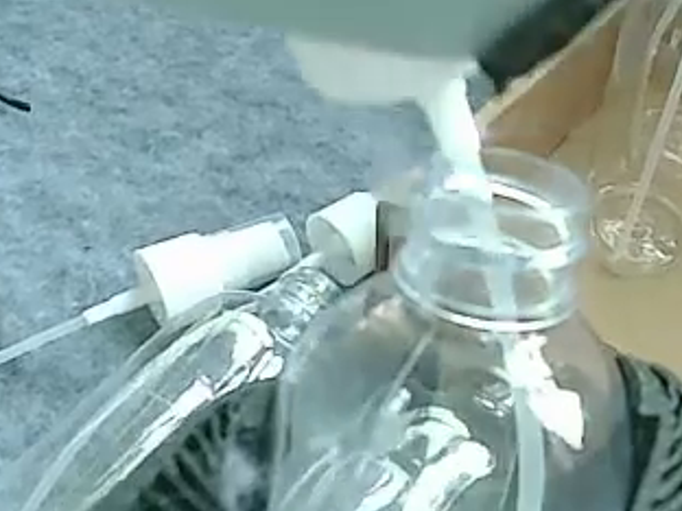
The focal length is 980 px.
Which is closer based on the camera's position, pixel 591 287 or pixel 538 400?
pixel 538 400

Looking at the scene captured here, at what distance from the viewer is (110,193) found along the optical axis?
1.028 ft

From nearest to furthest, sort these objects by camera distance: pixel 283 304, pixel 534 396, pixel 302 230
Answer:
pixel 534 396
pixel 283 304
pixel 302 230

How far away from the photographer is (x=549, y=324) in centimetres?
10.7

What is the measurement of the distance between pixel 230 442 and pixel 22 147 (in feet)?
0.791

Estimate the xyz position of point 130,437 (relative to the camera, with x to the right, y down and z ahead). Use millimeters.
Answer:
(-51, 44, 254)

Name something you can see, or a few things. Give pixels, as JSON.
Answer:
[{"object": "clear plastic bottle", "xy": [438, 485]}]

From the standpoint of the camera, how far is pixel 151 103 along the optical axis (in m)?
0.343

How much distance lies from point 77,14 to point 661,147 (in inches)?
8.91

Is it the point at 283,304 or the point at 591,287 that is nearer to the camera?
the point at 283,304

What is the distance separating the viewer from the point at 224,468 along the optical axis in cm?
10.7

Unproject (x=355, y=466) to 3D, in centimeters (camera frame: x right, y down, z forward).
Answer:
(0.2, 2.3, 11.0)

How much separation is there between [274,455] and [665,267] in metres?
0.205

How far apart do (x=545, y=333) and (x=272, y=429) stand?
0.107 feet

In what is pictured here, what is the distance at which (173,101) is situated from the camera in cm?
34.4

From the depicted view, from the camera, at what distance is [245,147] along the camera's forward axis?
32.8 centimetres

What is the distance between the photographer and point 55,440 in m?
0.256

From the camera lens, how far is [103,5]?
382mm
